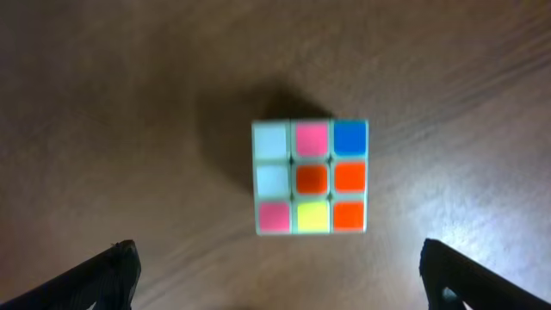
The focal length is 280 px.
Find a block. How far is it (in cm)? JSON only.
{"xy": [312, 210], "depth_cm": 13.8}
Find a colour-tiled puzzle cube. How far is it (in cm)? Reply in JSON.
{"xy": [311, 160], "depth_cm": 13.5}
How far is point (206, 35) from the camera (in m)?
0.182
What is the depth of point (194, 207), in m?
0.198
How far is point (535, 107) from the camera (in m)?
0.184
